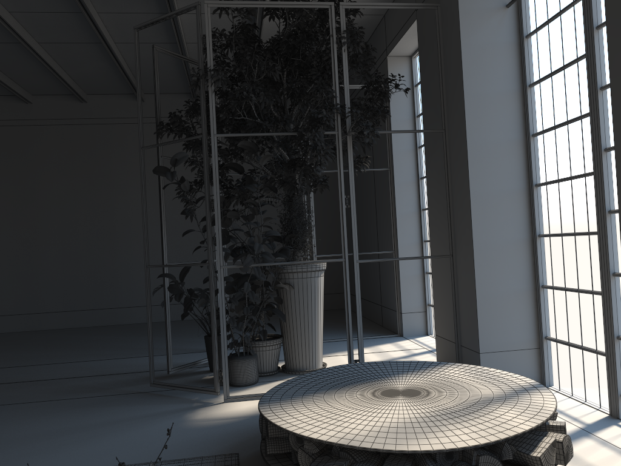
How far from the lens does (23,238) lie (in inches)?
387

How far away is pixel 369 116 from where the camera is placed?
547cm

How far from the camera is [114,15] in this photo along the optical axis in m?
6.83

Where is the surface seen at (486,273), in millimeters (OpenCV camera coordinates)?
(1458, 335, 4467)

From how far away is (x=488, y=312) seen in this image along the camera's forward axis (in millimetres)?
4459

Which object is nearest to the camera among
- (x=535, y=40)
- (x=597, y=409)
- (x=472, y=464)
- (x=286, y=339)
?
(x=472, y=464)

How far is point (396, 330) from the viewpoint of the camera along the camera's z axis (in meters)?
7.44

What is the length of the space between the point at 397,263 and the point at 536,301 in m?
2.81

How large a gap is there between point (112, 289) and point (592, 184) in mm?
8525

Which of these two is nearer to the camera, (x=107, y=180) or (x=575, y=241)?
(x=575, y=241)

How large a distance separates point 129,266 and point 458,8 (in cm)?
765

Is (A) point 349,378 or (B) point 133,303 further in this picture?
(B) point 133,303

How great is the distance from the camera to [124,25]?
281 inches

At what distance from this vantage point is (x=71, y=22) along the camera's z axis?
695 cm

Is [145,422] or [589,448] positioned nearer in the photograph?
[589,448]

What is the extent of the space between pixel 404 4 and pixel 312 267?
2589 mm

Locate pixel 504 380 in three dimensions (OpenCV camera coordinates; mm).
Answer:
(1207, 916, 3349)

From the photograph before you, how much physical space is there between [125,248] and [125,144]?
1964 millimetres

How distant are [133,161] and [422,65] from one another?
6.51 m

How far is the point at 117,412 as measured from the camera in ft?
14.4

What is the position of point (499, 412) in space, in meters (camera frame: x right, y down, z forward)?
(0.96, 0.91, 2.74)

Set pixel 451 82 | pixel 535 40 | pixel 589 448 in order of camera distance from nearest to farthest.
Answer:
pixel 589 448
pixel 535 40
pixel 451 82

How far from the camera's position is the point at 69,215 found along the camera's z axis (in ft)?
32.6
